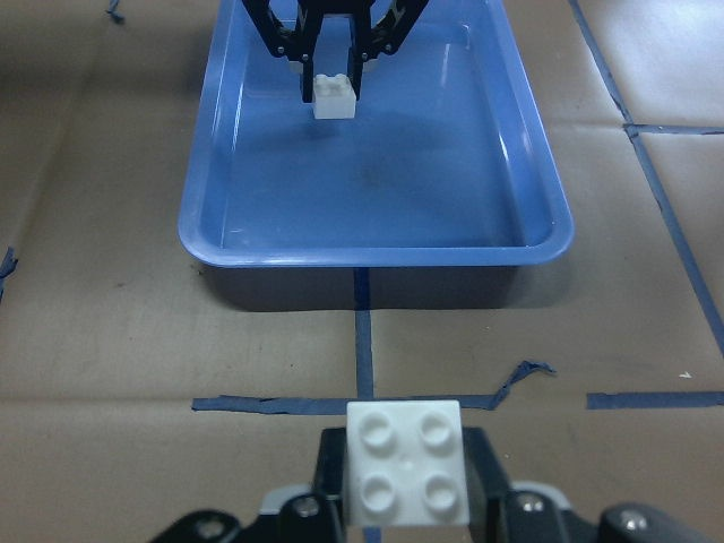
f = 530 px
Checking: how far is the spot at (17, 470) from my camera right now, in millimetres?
286 millimetres
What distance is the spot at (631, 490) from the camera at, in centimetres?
29.0 centimetres
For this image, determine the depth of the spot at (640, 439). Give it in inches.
12.0 inches
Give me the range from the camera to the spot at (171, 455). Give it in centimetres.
29.3 centimetres
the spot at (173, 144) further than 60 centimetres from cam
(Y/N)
N
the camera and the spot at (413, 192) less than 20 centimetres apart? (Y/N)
N
